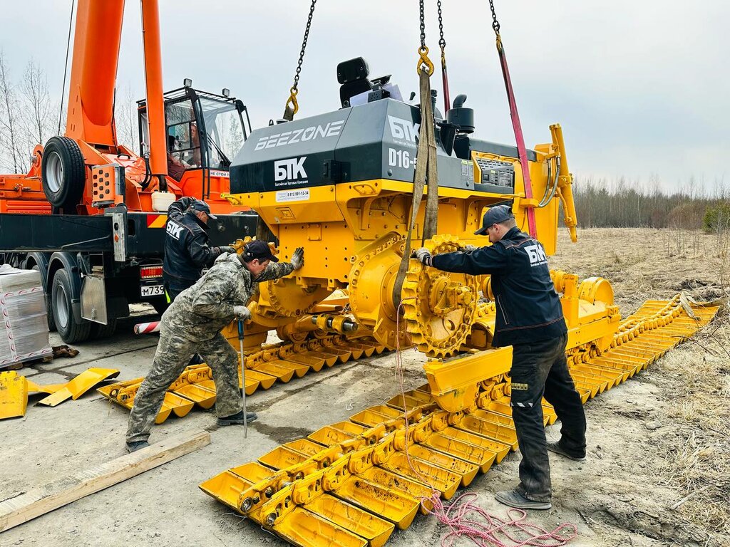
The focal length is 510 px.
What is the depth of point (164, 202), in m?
6.805
